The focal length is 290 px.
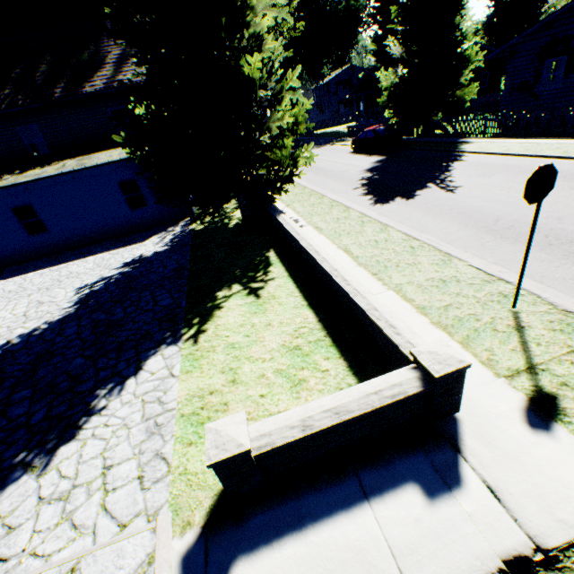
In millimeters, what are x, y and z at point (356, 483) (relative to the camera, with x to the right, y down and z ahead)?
(758, 2148, 3131)

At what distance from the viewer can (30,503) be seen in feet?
12.3

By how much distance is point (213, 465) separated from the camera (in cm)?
278

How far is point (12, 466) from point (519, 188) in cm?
1462

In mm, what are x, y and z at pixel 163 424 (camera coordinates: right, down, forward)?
(-1897, 2117, 4414)

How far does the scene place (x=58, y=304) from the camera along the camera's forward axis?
913cm

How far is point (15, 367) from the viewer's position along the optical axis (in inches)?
258

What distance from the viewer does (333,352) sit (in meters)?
5.00

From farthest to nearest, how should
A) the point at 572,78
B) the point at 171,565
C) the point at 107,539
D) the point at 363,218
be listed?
the point at 572,78
the point at 363,218
the point at 107,539
the point at 171,565

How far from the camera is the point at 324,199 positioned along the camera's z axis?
13156 millimetres

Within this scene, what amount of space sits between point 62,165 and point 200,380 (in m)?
15.8

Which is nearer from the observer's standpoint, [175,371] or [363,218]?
[175,371]

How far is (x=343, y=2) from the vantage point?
41.5 metres

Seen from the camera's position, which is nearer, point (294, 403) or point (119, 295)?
point (294, 403)

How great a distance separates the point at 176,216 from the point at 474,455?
1618cm

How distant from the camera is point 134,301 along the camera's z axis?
823cm

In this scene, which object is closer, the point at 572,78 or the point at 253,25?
the point at 253,25

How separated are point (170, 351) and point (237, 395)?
2128 millimetres

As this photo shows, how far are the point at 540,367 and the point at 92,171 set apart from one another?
1762 centimetres

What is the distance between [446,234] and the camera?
802cm

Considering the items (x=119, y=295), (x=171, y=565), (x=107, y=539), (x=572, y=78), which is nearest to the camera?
(x=171, y=565)

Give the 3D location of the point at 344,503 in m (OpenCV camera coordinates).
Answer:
(0.60, 2.26, 3.00)

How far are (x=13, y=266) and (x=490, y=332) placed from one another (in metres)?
19.3
